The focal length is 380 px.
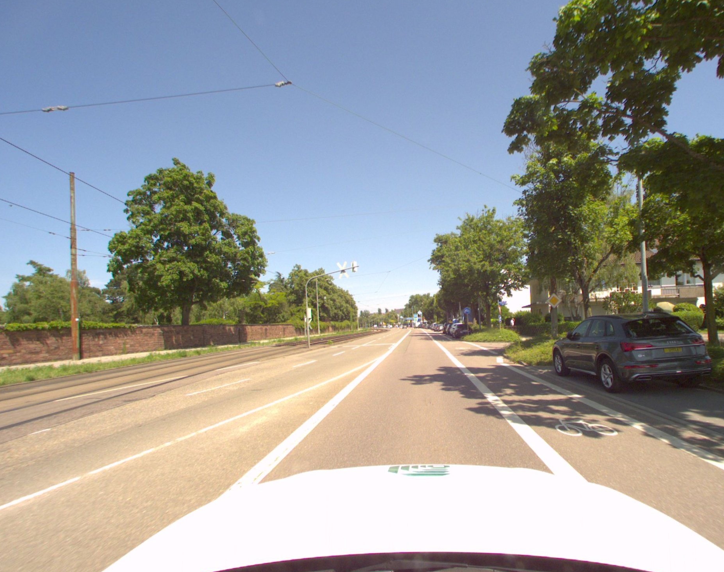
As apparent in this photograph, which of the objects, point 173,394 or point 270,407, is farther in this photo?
point 173,394

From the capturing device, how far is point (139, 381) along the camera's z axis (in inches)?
546

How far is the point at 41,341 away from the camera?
2314 centimetres

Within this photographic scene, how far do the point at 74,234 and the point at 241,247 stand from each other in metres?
13.3

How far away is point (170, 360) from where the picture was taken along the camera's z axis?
75.8ft

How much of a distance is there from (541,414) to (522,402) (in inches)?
41.9

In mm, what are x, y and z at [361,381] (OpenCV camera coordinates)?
(56, 2578, 10268)

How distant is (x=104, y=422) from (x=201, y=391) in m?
3.06

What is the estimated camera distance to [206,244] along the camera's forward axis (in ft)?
109

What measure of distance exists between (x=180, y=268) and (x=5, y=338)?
11.3 meters

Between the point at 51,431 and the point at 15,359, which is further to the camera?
the point at 15,359

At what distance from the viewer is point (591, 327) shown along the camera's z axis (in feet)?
27.8

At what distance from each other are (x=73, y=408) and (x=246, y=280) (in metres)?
29.7

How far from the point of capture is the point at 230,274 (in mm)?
38503

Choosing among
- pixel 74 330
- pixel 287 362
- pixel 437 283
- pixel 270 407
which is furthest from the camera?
pixel 437 283

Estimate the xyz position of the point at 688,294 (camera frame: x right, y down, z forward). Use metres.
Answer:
(30.39, 0.65, 31.42)

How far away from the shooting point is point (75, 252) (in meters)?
24.8

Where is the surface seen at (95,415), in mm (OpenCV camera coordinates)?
(-5133, 2562, 8082)

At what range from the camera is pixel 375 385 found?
9463 millimetres

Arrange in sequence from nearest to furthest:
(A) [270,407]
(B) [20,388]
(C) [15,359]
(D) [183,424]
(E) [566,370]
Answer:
(D) [183,424]
(A) [270,407]
(E) [566,370]
(B) [20,388]
(C) [15,359]

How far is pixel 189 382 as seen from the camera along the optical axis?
12.8m

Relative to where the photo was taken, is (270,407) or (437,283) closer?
(270,407)

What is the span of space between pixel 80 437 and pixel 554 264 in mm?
17157
